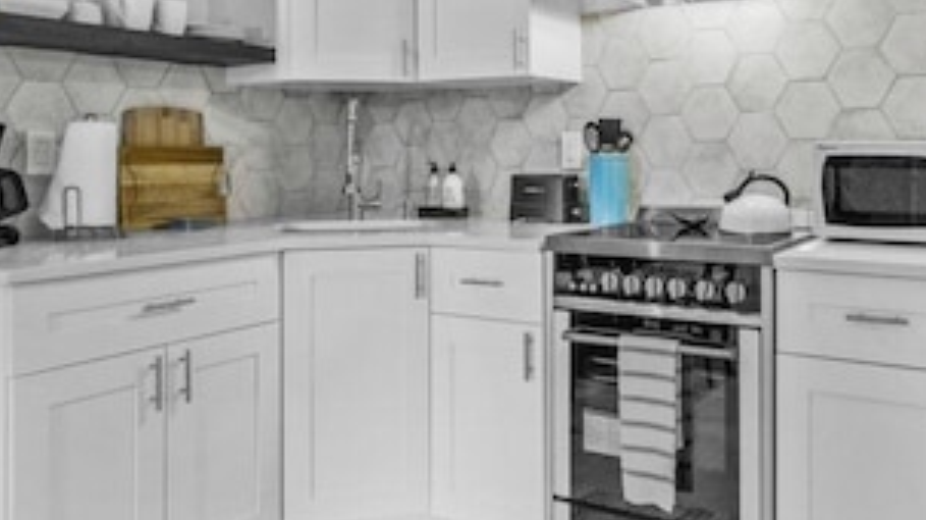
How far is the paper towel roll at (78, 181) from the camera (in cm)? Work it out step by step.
Edge pixels: (78, 119), (78, 228)
True span ≈ 31.4 cm
Span in the image = 228 - 119 = 109 px
Focal length ≈ 870 px
Distance from the camera = focal length × true span / span in the image = 870 × 31.4 / 109 = 250.6 cm
